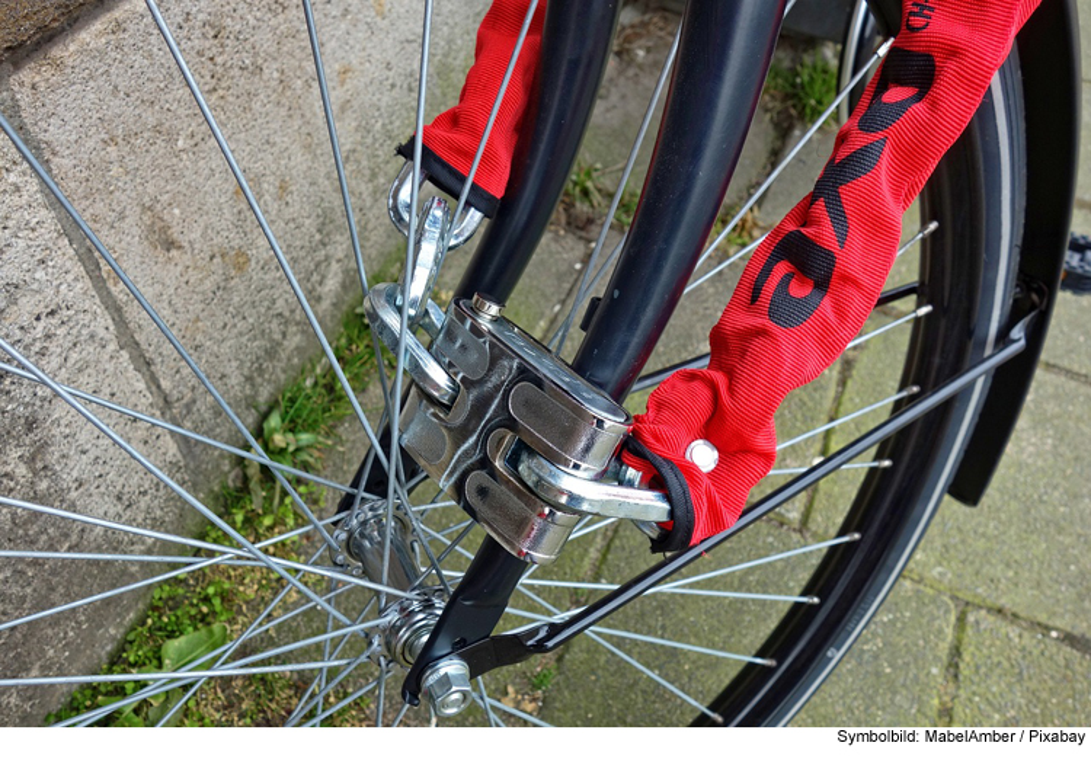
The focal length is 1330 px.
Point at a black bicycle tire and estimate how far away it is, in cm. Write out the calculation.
Location: (933, 437)
Endpoints: (787, 722), (1014, 53)
Size in pixels = √((1014 - 787)² + (722 - 53)²) = 706 px
True size ≈ 35.4 cm
Depth = focal length · true size / size in pixels = 1330 · 35.4 / 706 = 66.7 cm
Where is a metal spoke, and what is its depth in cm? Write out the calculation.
Location: (668, 591)
Endpoints: (520, 582), (816, 600)
Size in pixels = √((816 - 520)² + (600 - 582)²) = 297 px
True size ≈ 14.8 cm
Depth = focal length · true size / size in pixels = 1330 · 14.8 / 297 = 66.3 cm
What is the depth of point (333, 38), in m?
0.764
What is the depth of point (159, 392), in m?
0.706
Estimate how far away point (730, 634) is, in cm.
79.0
